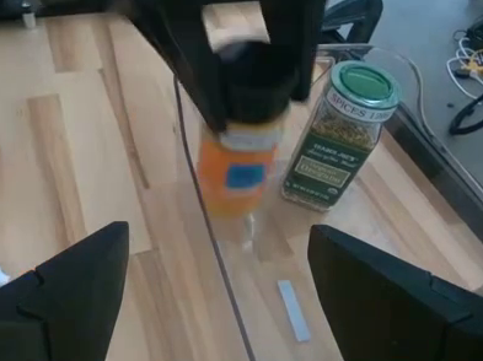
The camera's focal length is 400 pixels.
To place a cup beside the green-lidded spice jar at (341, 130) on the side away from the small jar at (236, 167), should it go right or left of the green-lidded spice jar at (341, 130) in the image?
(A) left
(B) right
(B)

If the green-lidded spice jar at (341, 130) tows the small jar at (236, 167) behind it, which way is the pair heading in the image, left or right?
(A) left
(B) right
(B)

